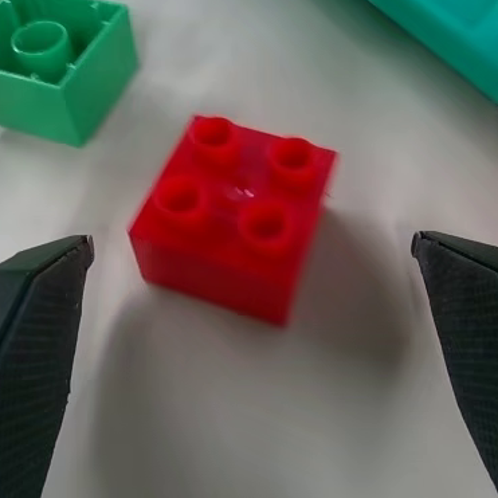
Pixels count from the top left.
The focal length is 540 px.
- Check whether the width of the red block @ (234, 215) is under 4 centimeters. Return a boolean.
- True
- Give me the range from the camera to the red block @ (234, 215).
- Roughly 96 millimeters.
